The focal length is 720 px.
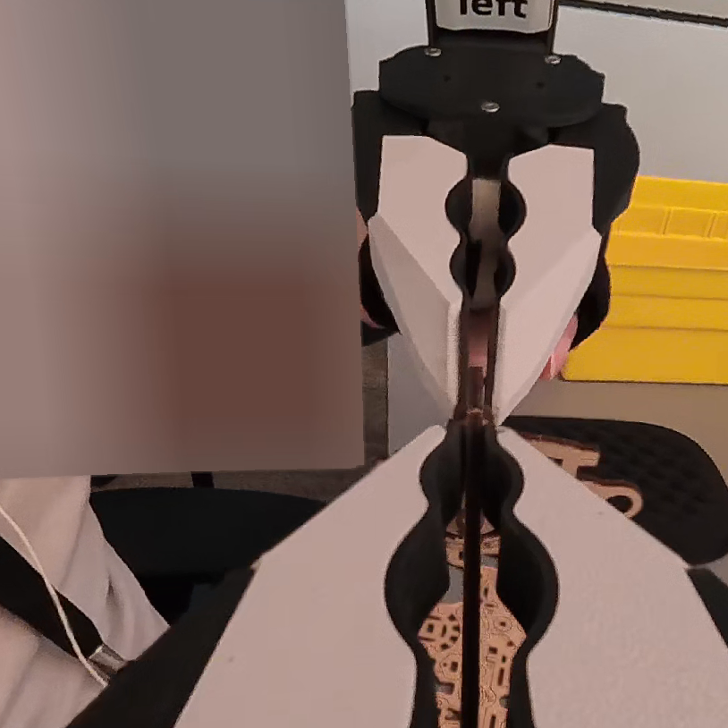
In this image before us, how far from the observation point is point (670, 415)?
51.8cm

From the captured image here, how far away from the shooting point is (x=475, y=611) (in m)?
0.153

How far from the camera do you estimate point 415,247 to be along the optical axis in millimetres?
190

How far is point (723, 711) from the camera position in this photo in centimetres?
6.4

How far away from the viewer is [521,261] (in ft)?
0.607

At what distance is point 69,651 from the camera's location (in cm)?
28.8
